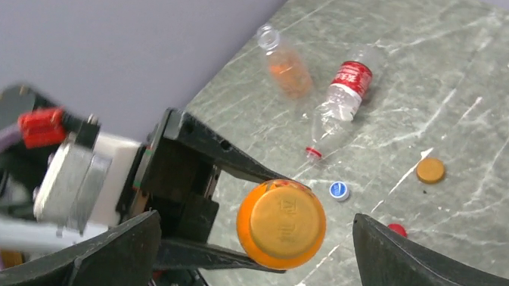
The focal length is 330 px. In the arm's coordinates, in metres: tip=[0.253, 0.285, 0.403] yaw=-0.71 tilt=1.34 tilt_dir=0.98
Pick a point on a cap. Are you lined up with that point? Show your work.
Cap: pixel (280, 214)
Where the gripper would land, going straight down: (289, 240)
Gap right in the image ≈ -0.003 m
Gap up in the image ≈ 0.014 m
Image right, in the arm's axes = (cos(yaw), sin(yaw)) = (cos(-0.71), sin(-0.71)) = (0.758, -0.652)
Image up, in the arm's axes = (-sin(yaw), cos(yaw)) = (0.652, 0.758)
Move = gap right * image right + gap up * image up = -0.003 * (0.758, -0.652) + 0.014 * (0.652, 0.758) = (0.007, 0.013) m
Goal = tip + move = (0.253, 0.285) + (0.007, 0.013) = (0.260, 0.298) m
Length of the move = sqrt(0.007^2 + 0.013^2) = 0.015 m
Lined up (within 0.02 m)? 0.015 < 0.02, so yes
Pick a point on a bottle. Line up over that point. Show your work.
Bottle: pixel (284, 64)
Where the gripper would land, going straight down: (289, 240)
Gap right in the image ≈ -0.086 m
Gap up in the image ≈ 0.342 m
Image right, in the arm's axes = (cos(yaw), sin(yaw)) = (cos(-0.71), sin(-0.71)) = (0.758, -0.652)
Image up, in the arm's axes = (-sin(yaw), cos(yaw)) = (0.652, 0.758)
Move = gap right * image right + gap up * image up = -0.086 * (0.758, -0.652) + 0.342 * (0.652, 0.758) = (0.158, 0.315) m
Goal = tip + move = (0.253, 0.285) + (0.158, 0.315) = (0.411, 0.600) m
Length of the move = sqrt(0.158^2 + 0.315^2) = 0.352 m
Lined up before moving (within 0.02 m)? 0.352 >= 0.02, so no
